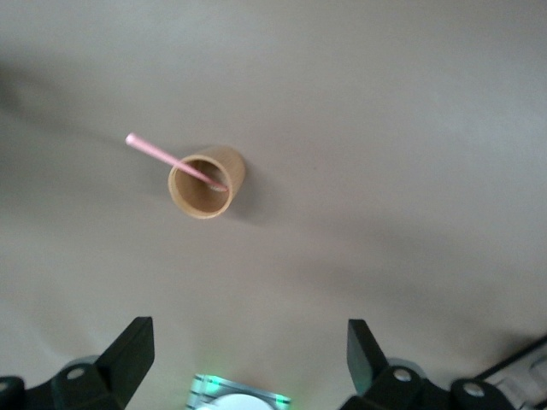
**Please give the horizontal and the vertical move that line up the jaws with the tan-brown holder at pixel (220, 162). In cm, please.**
5.5 centimetres to the left, 8.5 centimetres up

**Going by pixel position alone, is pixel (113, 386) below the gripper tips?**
yes

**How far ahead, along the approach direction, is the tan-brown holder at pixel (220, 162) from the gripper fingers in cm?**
26.2 centimetres

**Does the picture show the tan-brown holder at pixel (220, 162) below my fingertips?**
no

